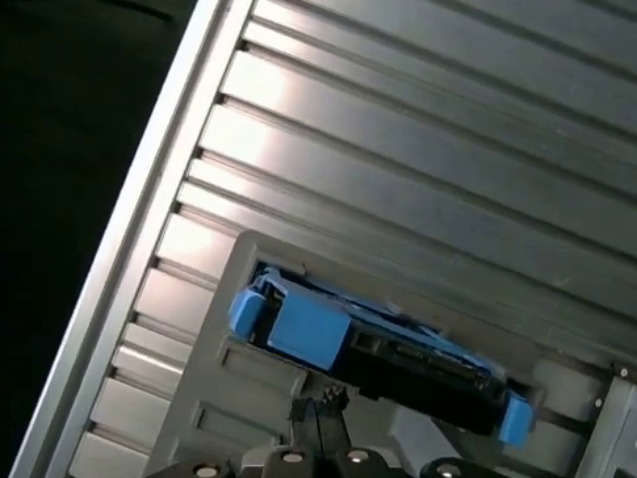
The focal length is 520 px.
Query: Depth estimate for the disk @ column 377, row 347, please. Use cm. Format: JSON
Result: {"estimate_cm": 20.1}
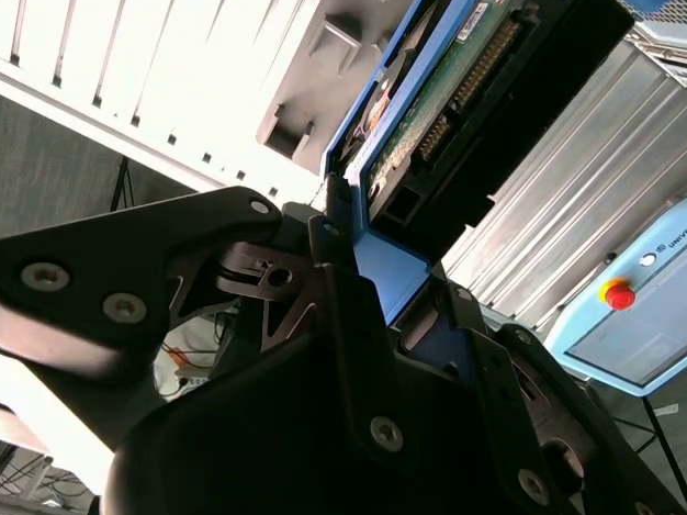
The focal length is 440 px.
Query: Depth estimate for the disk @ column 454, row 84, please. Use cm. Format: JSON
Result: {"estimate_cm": 11.3}
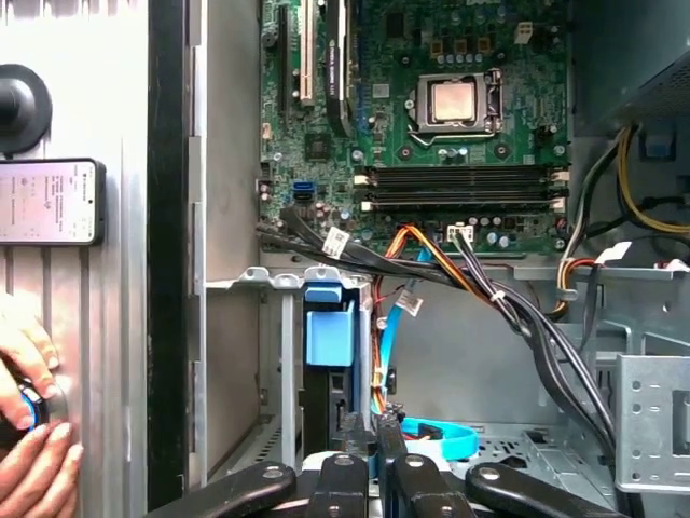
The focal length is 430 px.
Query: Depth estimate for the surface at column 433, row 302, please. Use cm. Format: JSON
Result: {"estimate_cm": 35.7}
